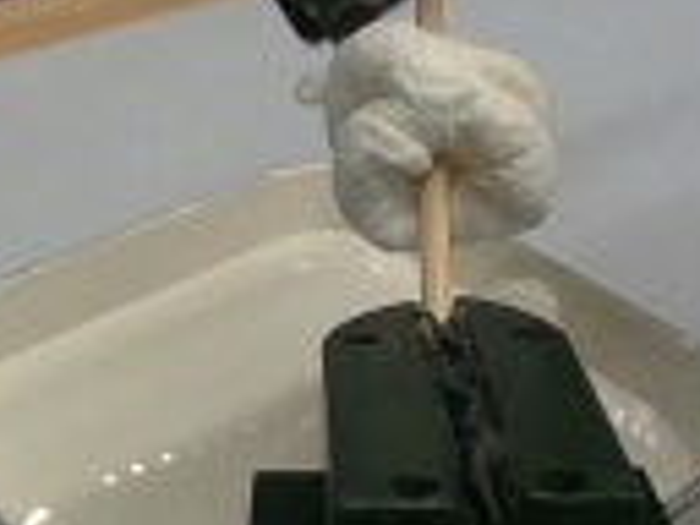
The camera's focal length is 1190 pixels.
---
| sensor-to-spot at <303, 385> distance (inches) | 11.2 |
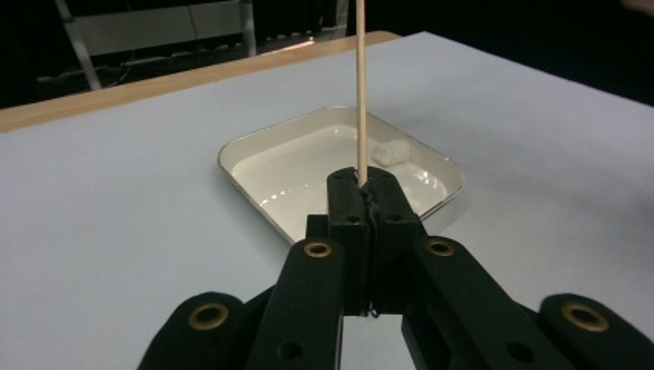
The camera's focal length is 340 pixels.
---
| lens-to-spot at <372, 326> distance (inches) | 7.1 |
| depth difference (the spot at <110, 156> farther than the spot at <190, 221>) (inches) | 2.0 |
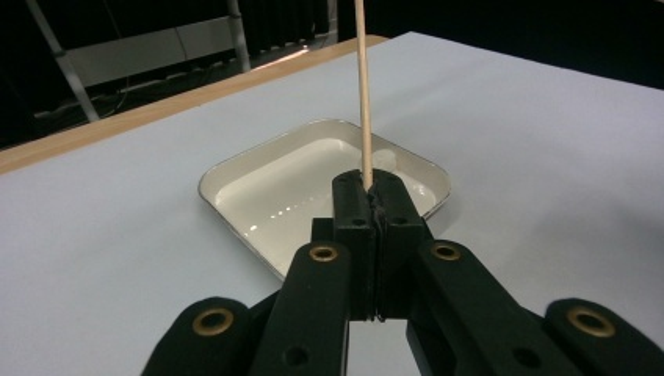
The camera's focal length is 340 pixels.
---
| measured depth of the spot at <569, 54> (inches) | 28.0 |
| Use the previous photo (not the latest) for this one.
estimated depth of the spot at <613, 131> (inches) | 14.1 |
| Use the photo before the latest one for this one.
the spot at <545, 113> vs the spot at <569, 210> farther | spot at <545, 113> |
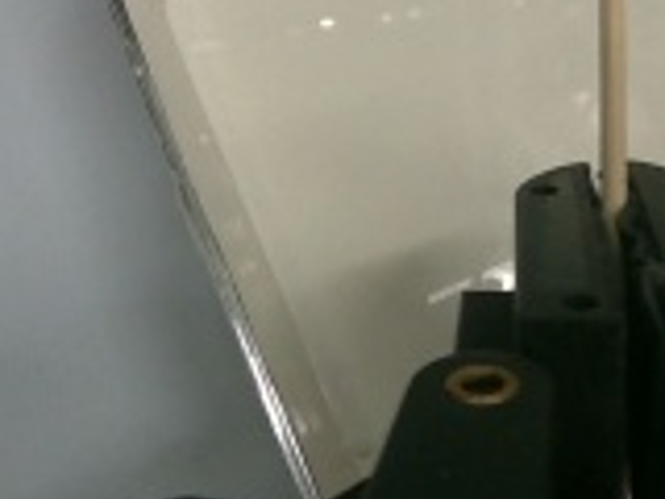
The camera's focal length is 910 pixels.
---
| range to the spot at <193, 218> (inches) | 4.6 |
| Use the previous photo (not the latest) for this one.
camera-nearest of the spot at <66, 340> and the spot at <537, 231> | spot at <66, 340> |
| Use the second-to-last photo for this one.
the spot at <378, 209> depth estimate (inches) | 3.3 |
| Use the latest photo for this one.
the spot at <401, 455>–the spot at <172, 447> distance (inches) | 2.5 |
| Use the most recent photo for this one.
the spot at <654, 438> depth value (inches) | 2.9 |
